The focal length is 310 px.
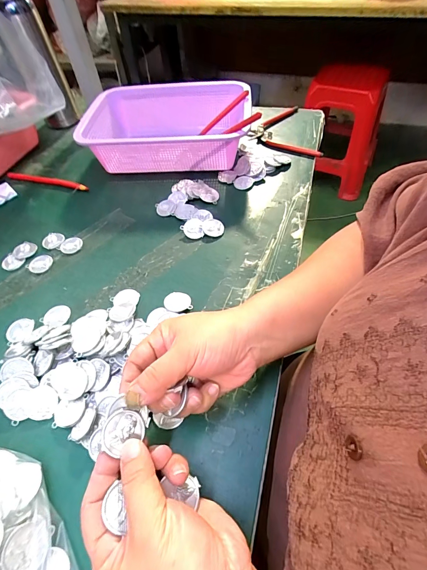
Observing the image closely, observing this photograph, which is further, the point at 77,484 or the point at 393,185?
the point at 393,185

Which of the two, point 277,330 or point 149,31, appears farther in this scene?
point 149,31

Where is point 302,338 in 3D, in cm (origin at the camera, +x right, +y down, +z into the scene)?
(7.7, 4.6, 26.4)

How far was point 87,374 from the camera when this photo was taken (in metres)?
0.291

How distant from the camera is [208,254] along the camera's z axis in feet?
1.288

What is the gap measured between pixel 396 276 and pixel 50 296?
35.8cm

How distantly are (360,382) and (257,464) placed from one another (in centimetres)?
12.3

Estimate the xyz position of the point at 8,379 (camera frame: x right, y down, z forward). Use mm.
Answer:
(-195, 90, 293)

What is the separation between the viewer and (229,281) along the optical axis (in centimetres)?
36.5

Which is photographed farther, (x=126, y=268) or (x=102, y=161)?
(x=102, y=161)

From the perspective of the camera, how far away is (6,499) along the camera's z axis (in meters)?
0.229

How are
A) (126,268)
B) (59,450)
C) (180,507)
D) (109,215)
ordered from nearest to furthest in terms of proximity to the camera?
(180,507) < (59,450) < (126,268) < (109,215)

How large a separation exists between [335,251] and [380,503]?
0.694 feet

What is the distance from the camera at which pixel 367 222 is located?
27.0cm

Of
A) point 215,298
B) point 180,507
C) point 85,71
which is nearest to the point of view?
point 180,507

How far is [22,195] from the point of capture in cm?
48.8

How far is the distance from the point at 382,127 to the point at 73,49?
1879mm

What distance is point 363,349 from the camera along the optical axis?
0.624 ft

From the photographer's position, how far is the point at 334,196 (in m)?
1.577

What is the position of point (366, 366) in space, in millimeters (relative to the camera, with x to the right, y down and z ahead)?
(91, 48, 184)

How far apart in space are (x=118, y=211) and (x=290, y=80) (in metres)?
1.954

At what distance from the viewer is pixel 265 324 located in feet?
0.814

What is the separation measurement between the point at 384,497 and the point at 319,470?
0.045 m
